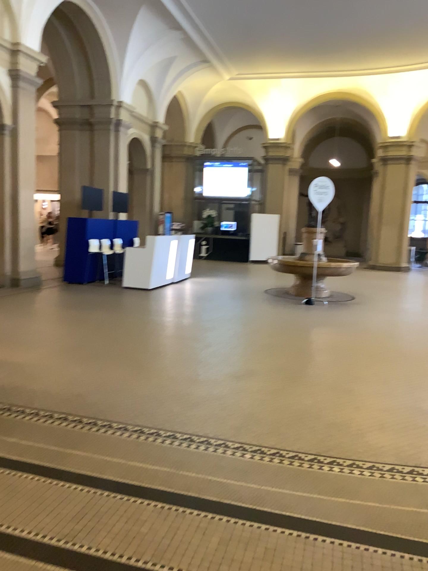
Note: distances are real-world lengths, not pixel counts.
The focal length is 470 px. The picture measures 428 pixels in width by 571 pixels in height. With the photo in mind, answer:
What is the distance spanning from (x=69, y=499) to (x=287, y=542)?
116 centimetres

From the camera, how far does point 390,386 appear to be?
459 cm

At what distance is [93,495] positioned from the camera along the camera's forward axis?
259 centimetres

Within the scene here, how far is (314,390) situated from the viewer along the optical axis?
4395 mm

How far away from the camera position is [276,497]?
2658 mm

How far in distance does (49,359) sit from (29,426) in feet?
4.75

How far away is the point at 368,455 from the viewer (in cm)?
320

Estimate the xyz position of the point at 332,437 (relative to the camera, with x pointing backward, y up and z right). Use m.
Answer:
(-3.46, -1.15, 0.87)

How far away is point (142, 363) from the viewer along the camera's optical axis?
16.0 feet

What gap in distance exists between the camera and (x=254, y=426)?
3605 millimetres

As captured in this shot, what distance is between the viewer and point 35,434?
3268 millimetres

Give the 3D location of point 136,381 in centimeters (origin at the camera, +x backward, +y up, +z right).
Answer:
(-441, -95, -72)

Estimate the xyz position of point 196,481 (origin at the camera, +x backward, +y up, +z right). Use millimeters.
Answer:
(-2779, -1185, -99)

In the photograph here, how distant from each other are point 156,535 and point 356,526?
1.02 m

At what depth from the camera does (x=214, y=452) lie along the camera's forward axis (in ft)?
10.3

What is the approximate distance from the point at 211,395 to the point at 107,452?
1311 mm
